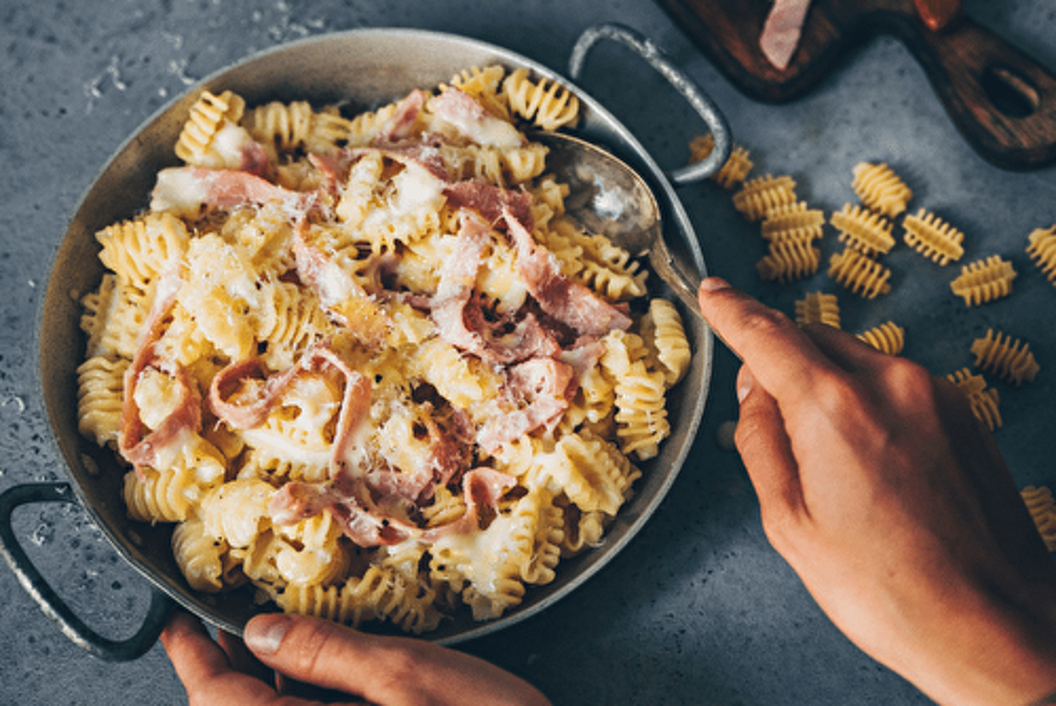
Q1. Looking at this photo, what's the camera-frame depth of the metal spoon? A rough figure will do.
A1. Approx. 17 inches.

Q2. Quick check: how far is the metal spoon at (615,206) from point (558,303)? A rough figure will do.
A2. Approx. 2 inches.

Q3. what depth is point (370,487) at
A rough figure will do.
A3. Approx. 15 inches.

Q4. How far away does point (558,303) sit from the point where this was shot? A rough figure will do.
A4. Approx. 16 inches.

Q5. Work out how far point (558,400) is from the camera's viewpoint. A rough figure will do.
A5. Approx. 15 inches.

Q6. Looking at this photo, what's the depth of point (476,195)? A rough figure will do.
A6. Approx. 16 inches.

